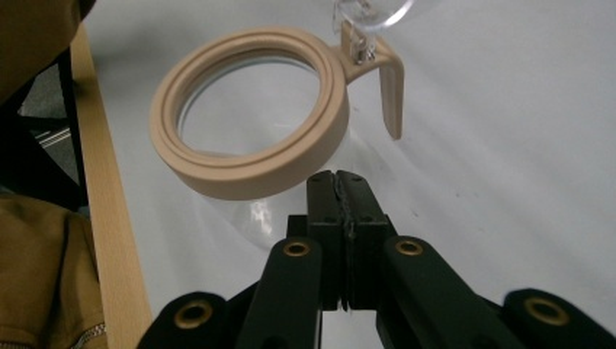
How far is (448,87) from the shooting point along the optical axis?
0.733 ft

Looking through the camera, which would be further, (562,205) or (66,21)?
(66,21)

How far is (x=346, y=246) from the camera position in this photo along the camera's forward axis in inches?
3.05

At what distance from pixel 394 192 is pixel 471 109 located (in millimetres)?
82

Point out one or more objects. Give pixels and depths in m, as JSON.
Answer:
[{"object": "collar", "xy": [250, 112], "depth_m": 0.243}]

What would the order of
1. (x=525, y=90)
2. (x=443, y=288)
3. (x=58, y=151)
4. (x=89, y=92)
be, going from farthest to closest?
(x=58, y=151) > (x=89, y=92) > (x=525, y=90) > (x=443, y=288)

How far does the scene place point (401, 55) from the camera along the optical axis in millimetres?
245

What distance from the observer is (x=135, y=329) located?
0.178m

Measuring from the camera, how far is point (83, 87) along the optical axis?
0.290 meters

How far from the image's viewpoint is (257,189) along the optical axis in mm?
111

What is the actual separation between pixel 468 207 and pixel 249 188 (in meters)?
0.133

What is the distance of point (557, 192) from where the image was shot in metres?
0.176

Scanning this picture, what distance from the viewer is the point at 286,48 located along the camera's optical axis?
0.138 metres

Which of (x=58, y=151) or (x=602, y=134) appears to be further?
(x=58, y=151)

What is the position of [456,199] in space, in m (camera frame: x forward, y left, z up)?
(0.183, -0.087, -0.015)

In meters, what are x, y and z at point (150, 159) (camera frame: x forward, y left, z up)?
(0.236, 0.118, 0.011)

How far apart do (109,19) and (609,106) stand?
1.447 ft

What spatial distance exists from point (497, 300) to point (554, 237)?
0.047 m
